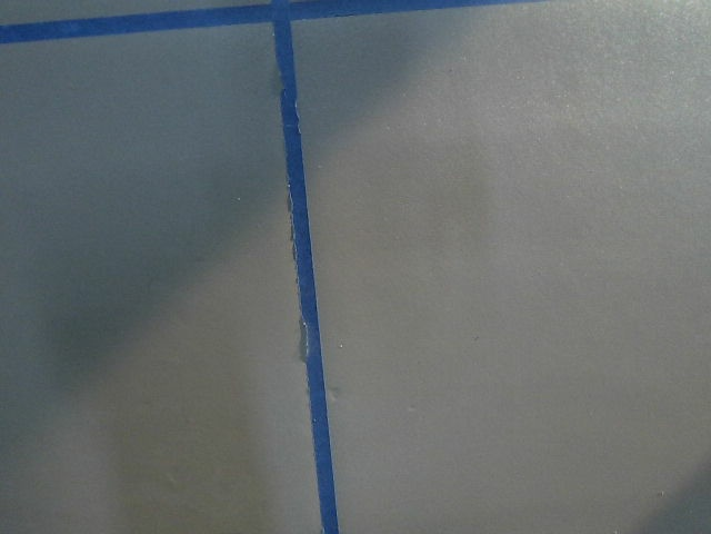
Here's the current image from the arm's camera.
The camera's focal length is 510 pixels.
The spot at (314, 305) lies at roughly 31 cm from the camera.
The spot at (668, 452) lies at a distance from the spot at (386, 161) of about 26 cm.
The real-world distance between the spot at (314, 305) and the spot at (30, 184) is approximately 18 cm.
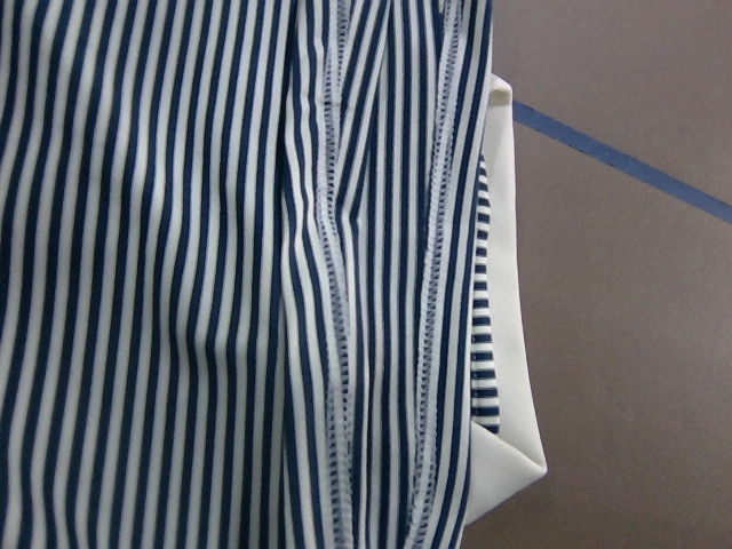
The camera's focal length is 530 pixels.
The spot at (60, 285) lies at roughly 15 cm from the camera.
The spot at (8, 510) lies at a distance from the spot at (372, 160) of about 15 cm.
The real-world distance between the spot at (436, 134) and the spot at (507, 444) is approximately 12 cm.
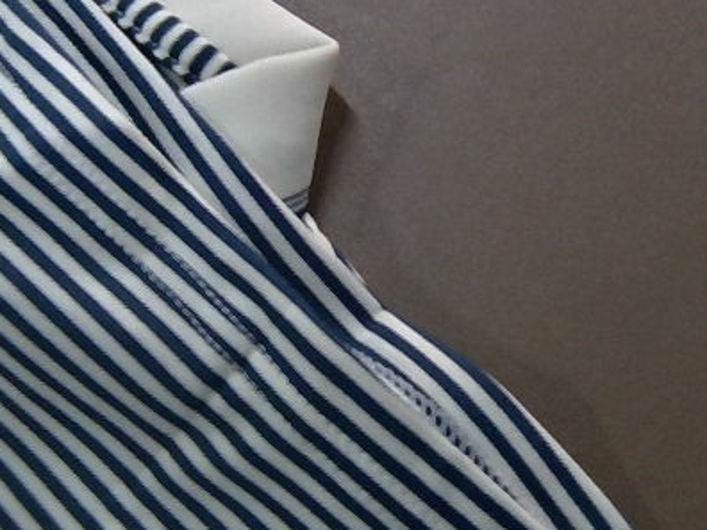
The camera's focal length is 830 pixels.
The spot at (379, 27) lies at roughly 21 cm from the camera.
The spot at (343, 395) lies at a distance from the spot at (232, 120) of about 7 cm.
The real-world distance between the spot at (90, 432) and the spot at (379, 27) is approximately 12 cm.
